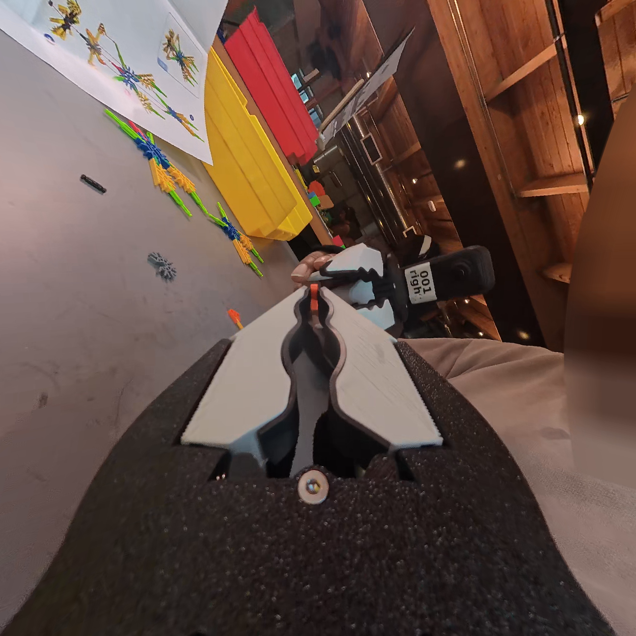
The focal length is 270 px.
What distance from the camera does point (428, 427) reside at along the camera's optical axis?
0.068m

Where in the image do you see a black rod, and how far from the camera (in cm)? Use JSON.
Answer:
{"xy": [93, 183], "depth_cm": 18.5}

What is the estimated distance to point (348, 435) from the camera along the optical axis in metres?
0.071

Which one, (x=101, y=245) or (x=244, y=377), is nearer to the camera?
(x=244, y=377)

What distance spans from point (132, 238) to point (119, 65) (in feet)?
0.730

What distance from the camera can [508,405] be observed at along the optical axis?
0.291 meters

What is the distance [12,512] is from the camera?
0.275 feet

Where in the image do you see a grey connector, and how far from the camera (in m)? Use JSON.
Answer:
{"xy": [162, 265], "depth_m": 0.210}

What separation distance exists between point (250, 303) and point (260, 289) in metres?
0.062

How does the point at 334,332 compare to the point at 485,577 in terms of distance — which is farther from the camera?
the point at 334,332

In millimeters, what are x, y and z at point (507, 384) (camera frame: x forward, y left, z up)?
(323, -230, -80)

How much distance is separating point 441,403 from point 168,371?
0.512 feet

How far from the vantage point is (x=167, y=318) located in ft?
0.614

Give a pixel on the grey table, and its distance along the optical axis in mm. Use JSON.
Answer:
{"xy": [86, 327], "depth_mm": 133}

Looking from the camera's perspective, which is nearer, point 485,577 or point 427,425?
point 485,577

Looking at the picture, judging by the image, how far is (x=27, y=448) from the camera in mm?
94

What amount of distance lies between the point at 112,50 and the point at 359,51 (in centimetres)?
657.4

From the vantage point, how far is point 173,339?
0.596ft

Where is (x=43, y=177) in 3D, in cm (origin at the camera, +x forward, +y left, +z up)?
(15.5, 15.9, 8.1)

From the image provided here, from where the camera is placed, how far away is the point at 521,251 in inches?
148.32
